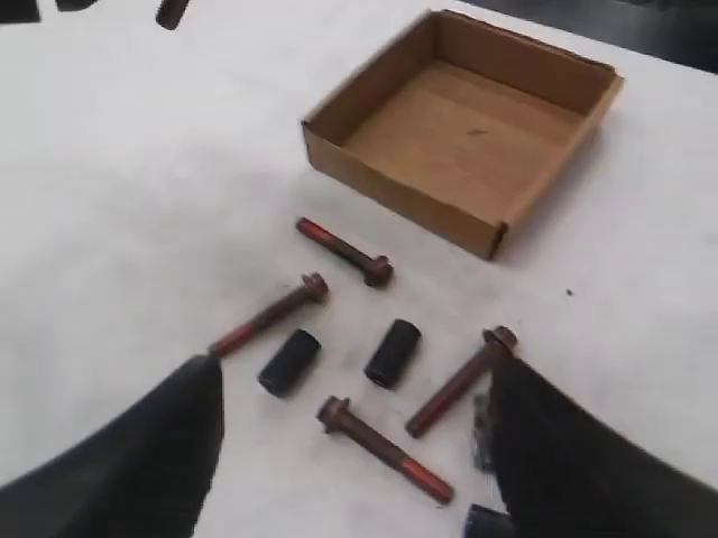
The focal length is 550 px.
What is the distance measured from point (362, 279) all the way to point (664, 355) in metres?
0.170

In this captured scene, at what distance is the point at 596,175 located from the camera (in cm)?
37.5

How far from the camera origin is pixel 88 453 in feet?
0.256

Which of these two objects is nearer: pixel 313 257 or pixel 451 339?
pixel 451 339

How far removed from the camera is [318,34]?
48.6 centimetres

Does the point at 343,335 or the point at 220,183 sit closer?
the point at 343,335

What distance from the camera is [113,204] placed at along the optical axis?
1.242ft

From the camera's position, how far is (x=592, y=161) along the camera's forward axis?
1.253 ft

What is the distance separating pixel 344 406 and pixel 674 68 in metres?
0.369

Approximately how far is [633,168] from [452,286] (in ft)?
0.520

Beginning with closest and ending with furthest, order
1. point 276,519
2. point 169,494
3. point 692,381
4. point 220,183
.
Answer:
point 169,494 → point 276,519 → point 692,381 → point 220,183

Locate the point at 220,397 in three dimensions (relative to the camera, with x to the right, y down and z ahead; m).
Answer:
(-0.029, 0.032, 0.116)

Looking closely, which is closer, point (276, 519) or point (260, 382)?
point (276, 519)

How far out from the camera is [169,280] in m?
0.340

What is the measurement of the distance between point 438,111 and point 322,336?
0.203m

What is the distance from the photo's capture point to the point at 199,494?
4.09 inches

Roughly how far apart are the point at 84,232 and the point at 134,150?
3.02 inches

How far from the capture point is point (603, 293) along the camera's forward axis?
0.322 meters

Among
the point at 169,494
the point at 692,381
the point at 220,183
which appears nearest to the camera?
the point at 169,494

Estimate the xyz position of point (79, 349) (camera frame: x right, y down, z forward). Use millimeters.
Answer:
(-160, 59, 316)

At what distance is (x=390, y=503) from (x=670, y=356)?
168 mm

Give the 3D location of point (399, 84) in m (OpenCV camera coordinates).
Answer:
(0.031, -0.125, 0.431)

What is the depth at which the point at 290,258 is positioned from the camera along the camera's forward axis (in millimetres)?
346
